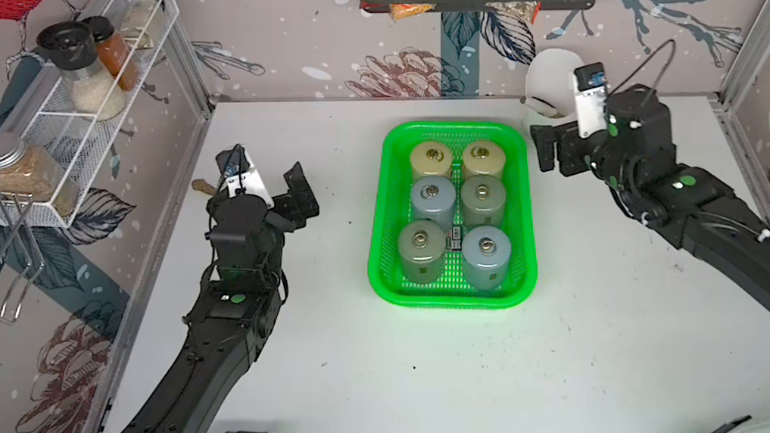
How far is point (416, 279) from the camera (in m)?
0.945
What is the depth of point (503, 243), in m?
0.896
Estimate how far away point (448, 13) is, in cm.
113.6
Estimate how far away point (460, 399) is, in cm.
82.8
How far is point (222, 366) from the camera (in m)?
0.536
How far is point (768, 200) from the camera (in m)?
1.110
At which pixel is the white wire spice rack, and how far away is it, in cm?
(97, 65), 73.4 cm
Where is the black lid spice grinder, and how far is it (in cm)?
(91, 90), 74.7 cm
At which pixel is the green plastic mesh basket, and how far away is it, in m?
(391, 214), 1.039 m
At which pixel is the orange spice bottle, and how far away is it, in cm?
(112, 49), 76.5 cm
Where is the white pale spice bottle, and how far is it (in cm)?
(140, 20), 86.1 cm
